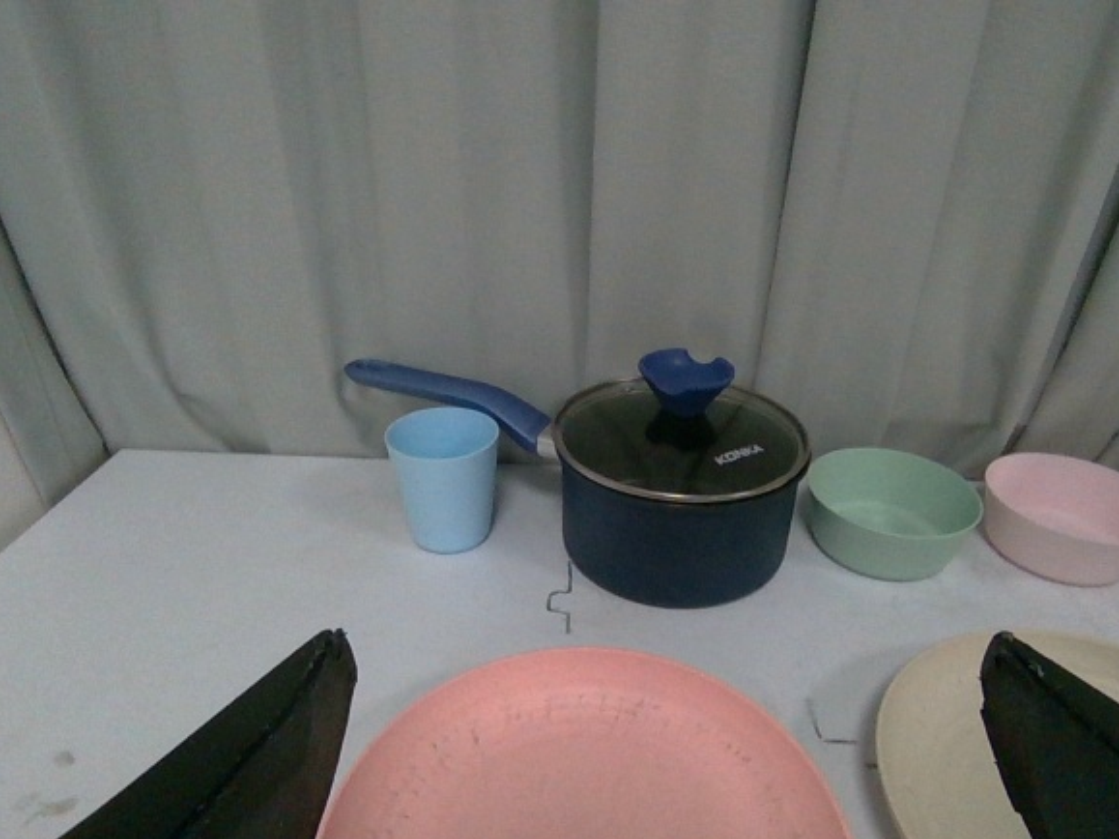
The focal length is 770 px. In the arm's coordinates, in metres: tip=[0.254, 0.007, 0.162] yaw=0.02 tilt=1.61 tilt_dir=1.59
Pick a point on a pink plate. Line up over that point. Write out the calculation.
Pink plate: at (582, 805)
Going straight down, the gripper lands: below the image
Error right in the image ≈ 0.002 m
Error up in the image ≈ 0.177 m
Image right, in the arm's axes = (cos(yaw), sin(yaw)) = (cos(0.02), sin(0.02)) = (1.000, 0.020)
Image up, in the arm's axes = (-sin(yaw), cos(yaw)) = (-0.020, 1.000)
Move = error right · image right + error up · image up = 0.002 · (1.000, 0.020) + 0.177 · (-0.020, 1.000) = (-0.002, 0.177) m
Target = tip + move = (0.254, 0.007) + (-0.002, 0.177) = (0.252, 0.184) m
Distance to move = √((-0.002)² + 0.177²) = 0.177 m
Already lined up (within 0.02 m)? 0.177 ≥ 0.02, so no
